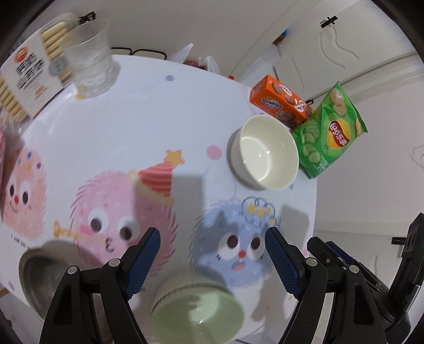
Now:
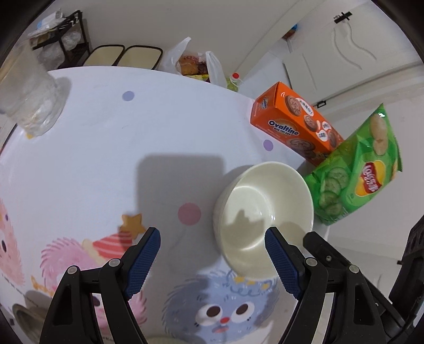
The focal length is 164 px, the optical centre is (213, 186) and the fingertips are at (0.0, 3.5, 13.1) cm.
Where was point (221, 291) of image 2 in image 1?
[238, 219]
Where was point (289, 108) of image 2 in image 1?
[275, 89]
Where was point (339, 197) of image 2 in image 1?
[316, 146]
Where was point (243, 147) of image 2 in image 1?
[246, 116]
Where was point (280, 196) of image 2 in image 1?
[274, 147]
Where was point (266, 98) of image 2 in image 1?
[260, 85]
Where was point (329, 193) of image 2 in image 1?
[308, 144]
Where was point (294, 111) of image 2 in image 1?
[278, 91]
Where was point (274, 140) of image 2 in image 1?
[266, 114]
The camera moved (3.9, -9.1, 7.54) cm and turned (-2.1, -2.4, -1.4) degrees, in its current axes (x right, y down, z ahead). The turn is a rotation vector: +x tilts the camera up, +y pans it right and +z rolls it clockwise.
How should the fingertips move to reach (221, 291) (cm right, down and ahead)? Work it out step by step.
Match in image 1: (238, 219)
Lens distortion: too large to triangulate
Estimated depth ≈ 18.0 cm
Right of the camera ≈ 1.2 cm
Down from the camera ≈ 13.6 cm
Offset = (right, down, depth) − fingertips = (1.2, 13.6, 18.0) − (0.0, 3.5, 13.1) = (1.2, 10.1, 4.9) cm
Between the fingers? no
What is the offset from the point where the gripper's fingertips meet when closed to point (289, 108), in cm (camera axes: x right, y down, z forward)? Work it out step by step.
Match in image 1: (275, 89)
Lens distortion: too large to triangulate
Estimated depth ≈ 15.6 cm
Right of the camera ≈ 8.7 cm
Down from the camera ≈ -8.9 cm
Offset = (right, down, depth) − fingertips = (8.7, -8.9, 15.6) − (0.0, 3.5, 13.1) = (8.7, -12.4, 2.5) cm
Between the fingers? no
